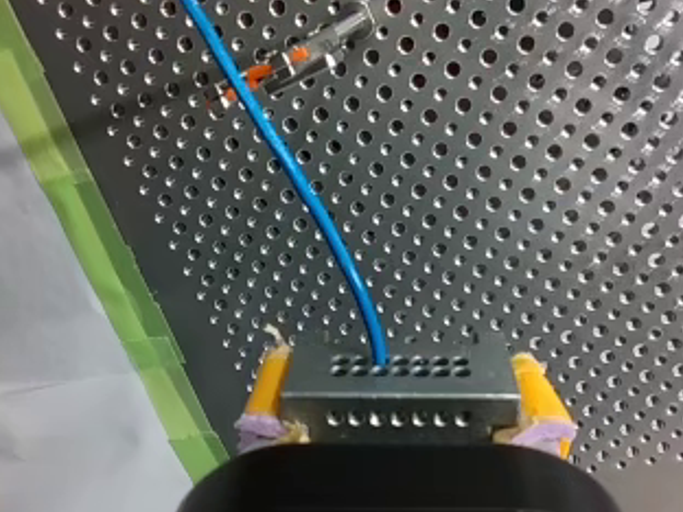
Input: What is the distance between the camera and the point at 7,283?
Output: Roughly 51.0 centimeters.
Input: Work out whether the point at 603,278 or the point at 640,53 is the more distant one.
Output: The point at 603,278 is further away.
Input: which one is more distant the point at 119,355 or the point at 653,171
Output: The point at 119,355, by depth.
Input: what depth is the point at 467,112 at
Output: That's 36.5 centimeters.
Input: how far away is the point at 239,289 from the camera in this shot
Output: Around 45.3 centimeters.
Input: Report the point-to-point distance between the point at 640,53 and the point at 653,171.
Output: About 6.4 centimeters.
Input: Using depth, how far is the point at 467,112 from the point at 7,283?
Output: I get 36.2 centimeters.
